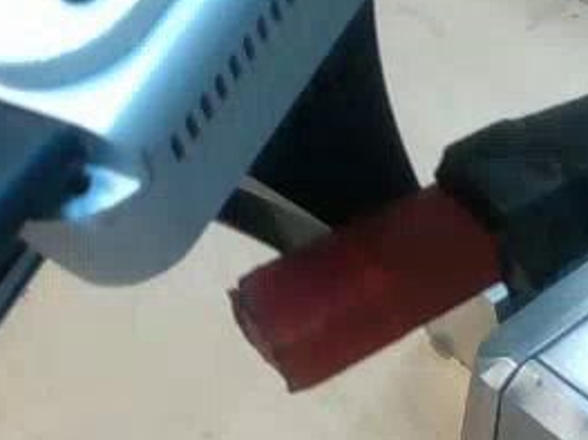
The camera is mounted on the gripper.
Q: Tell me the distance from the viewpoint to the surface at column 437, row 416. No need to be exact.
A: approx. 474 millimetres
Q: Is distance camera to the surface at column 294, row 316 smaller than 110 millimetres?
A: no
Q: In this picture, how far from the camera is the surface at column 394, row 275? No need to be exact.
A: approx. 242 millimetres
Q: For the surface at column 586, row 161 and the surface at column 260, row 72, which is farther from the camera?
A: the surface at column 586, row 161
Q: Now find how far the surface at column 394, row 275 is from the surface at column 437, row 416. No need to be exact.
A: approx. 241 millimetres
Q: Depth of the surface at column 586, row 242 from the viewer? No need to be exact.
A: approx. 246 millimetres
Q: Where along the depth axis is the surface at column 334, row 161, counting from the camera? No need to be exact.
A: approx. 241 millimetres
Q: Estimate the real-world distance between the surface at column 586, row 161 and the surface at column 294, row 316. No need to be exact.
A: approx. 60 millimetres
